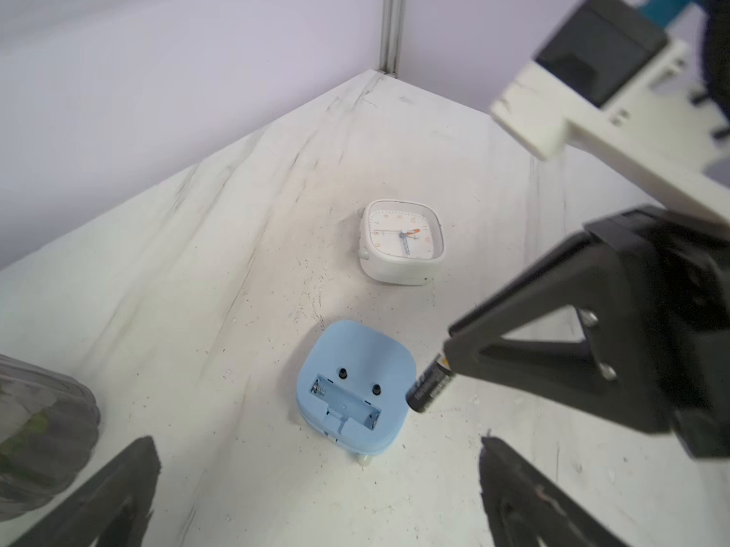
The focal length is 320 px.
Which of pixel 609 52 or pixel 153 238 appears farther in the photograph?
pixel 153 238

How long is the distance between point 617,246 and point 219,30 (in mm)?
538

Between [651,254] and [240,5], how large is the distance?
559 millimetres

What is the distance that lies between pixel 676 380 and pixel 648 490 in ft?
0.712

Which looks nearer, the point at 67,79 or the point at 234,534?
the point at 234,534

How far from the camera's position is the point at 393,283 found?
1.238ft

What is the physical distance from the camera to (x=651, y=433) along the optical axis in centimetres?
13.6

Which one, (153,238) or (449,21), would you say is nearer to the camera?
(153,238)

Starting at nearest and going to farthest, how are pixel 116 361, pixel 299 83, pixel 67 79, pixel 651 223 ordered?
pixel 651 223 < pixel 116 361 < pixel 67 79 < pixel 299 83

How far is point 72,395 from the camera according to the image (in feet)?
0.795

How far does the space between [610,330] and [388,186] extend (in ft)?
1.226

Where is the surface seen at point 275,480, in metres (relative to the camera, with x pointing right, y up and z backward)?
(-0.074, -0.157, -0.256)

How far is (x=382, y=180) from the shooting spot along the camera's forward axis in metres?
0.484

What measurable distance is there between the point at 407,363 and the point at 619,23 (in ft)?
0.736

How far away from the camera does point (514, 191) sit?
47.9 cm

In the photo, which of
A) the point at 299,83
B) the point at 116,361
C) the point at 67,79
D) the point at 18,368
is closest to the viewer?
the point at 18,368

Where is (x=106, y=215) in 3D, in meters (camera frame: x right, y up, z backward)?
(-0.370, 0.077, -0.419)

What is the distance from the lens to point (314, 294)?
14.29 inches

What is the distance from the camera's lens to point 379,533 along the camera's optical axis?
244 mm

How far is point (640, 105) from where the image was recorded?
12.2 cm

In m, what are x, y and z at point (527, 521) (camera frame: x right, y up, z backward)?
(0.038, -0.056, -0.085)

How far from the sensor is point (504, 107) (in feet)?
0.451

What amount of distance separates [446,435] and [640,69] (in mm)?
256
